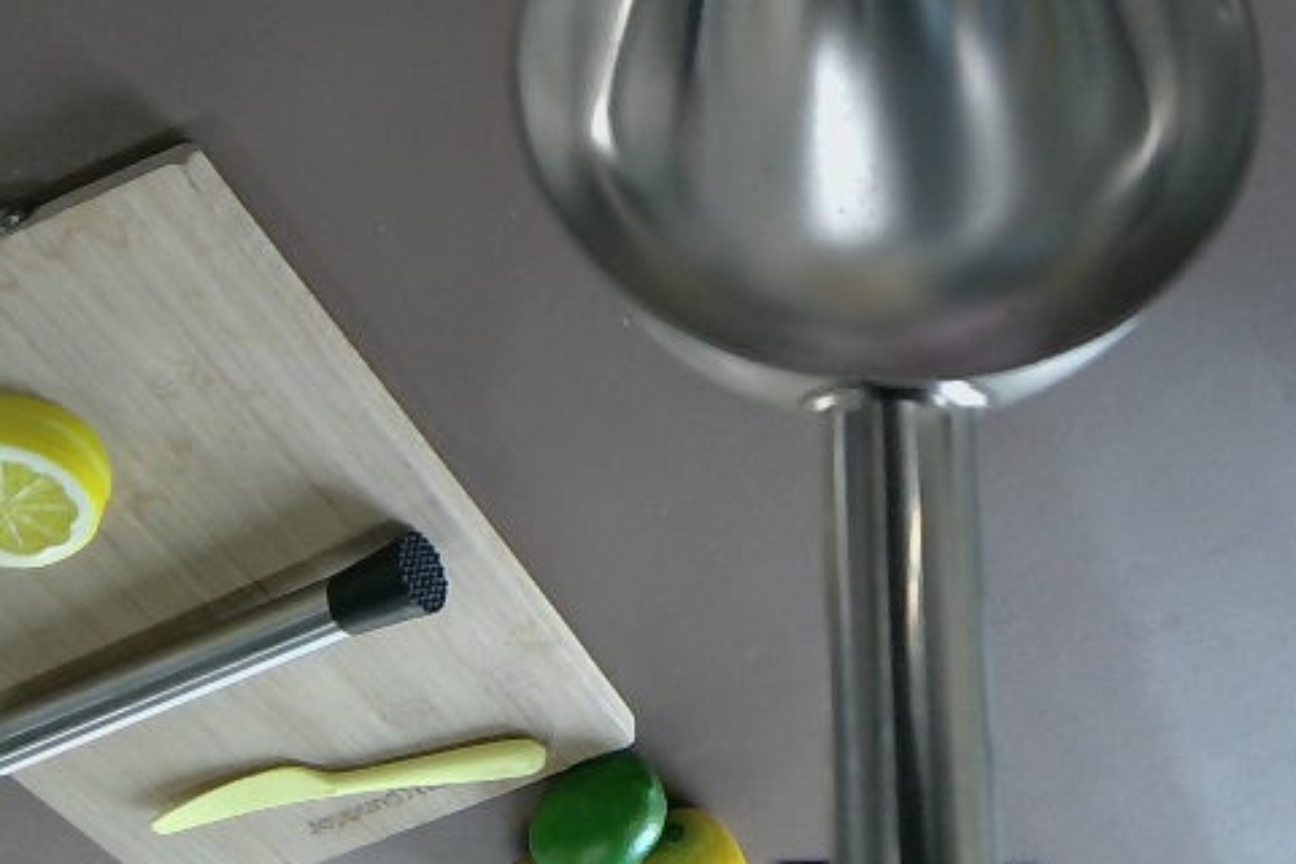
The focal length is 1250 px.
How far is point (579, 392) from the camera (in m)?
0.48
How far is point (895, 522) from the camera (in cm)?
10.5
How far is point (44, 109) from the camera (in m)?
0.40
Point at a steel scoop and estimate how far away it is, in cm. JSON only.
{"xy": [889, 66], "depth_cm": 11.3}
